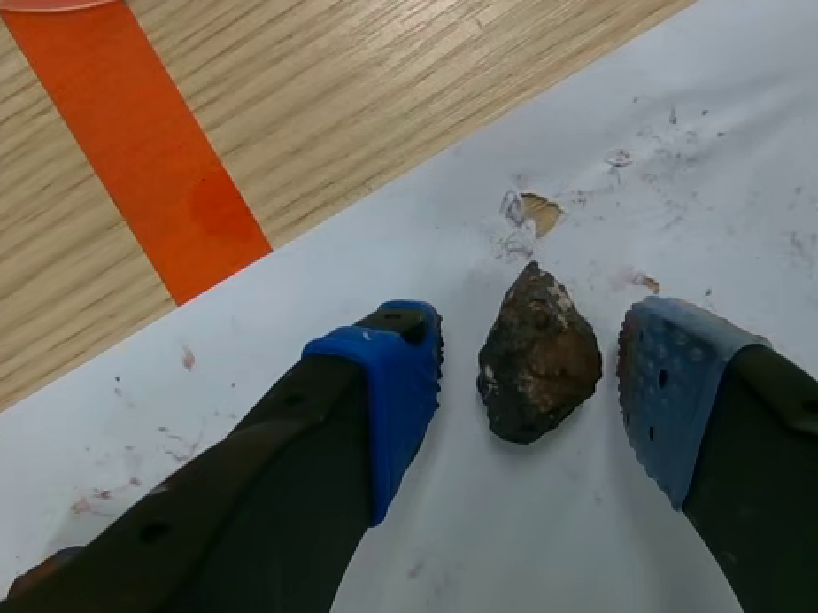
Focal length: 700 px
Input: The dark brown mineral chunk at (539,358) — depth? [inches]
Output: Close to 4.1 in.
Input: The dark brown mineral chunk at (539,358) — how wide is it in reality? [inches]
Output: The dark brown mineral chunk at (539,358): about 0.8 in.
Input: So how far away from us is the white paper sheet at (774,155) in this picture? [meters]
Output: 0.119 m, roughly.
